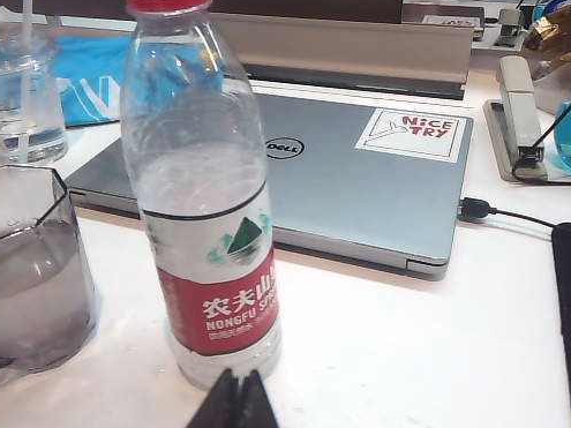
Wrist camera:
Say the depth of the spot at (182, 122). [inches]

The camera is 8.0 in from the spot at (182, 122).

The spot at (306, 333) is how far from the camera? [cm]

About 33.2 cm from the camera.

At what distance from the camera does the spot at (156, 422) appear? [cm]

Depth: 28.9 cm.

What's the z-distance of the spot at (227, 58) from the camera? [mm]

It's about 207 mm away.

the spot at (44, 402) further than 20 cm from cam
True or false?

True

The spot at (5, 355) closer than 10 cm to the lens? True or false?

False

